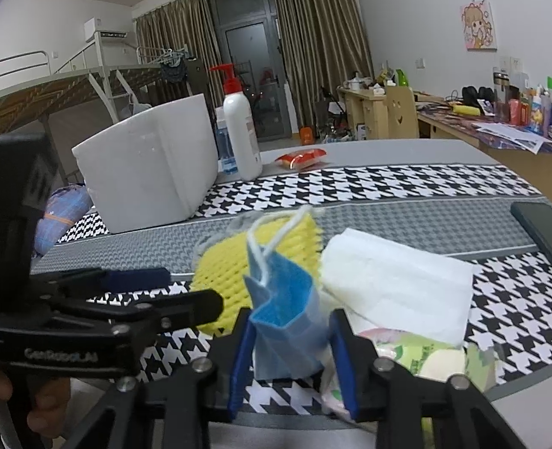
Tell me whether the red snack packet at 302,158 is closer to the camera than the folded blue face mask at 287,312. No
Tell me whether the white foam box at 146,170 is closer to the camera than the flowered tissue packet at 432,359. No
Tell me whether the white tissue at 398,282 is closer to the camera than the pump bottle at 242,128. Yes
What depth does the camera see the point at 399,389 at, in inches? 2.3in
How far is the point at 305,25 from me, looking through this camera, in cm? 290.3cm
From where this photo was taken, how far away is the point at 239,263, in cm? 17.1cm
